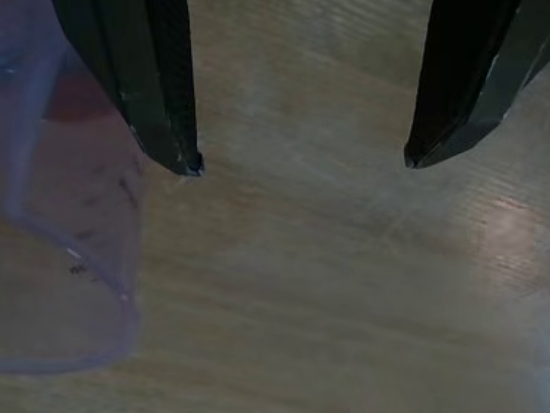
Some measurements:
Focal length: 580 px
- camera range to the wooden table at (371, 318) (m): 0.371
- estimated depth of pixel (543, 54) (m): 0.078
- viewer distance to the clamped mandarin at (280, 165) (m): no clamped mandarin in view
